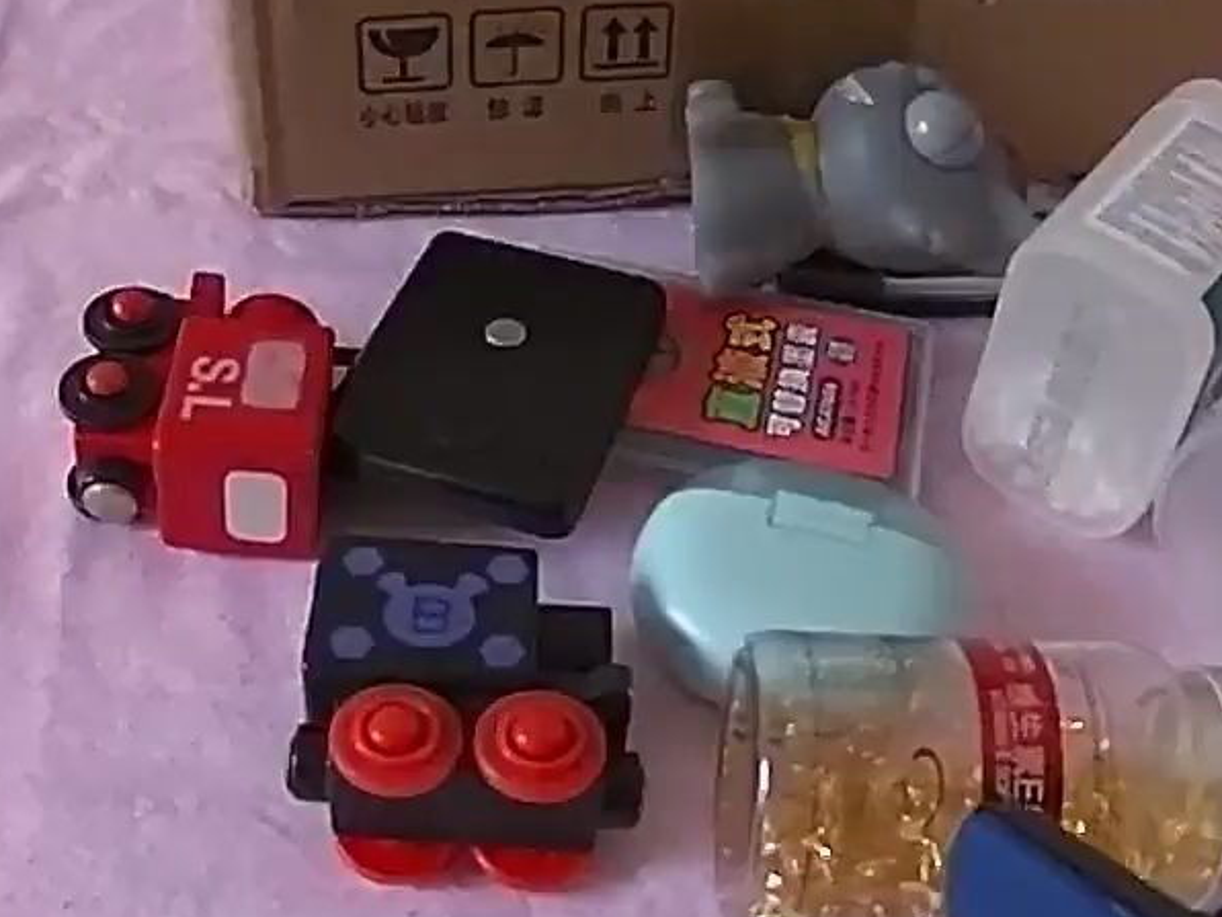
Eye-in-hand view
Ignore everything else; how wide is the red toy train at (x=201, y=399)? 5cm
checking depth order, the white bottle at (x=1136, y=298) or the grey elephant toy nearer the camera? the white bottle
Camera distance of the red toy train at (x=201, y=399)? 27cm
